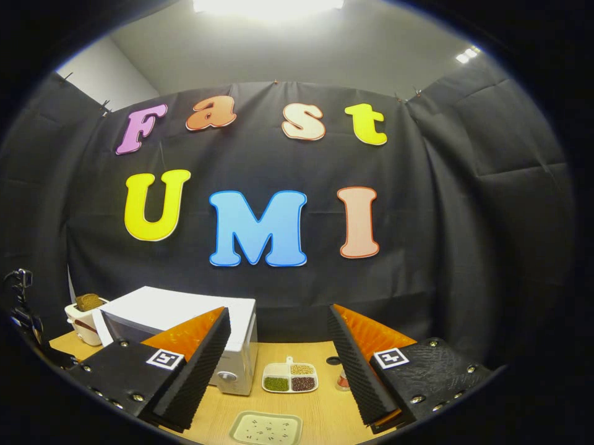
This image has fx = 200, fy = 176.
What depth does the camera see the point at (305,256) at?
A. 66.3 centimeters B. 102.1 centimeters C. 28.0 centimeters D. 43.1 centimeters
A. 66.3 centimeters
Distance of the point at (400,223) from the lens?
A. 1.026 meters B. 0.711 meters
B. 0.711 meters
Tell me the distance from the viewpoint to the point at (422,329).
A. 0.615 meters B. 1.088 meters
A. 0.615 meters
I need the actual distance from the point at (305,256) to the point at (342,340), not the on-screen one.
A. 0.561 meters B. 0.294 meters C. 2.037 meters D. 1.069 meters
A. 0.561 meters
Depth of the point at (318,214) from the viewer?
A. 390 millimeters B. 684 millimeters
B. 684 millimeters
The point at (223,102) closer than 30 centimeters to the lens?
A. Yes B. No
B. No
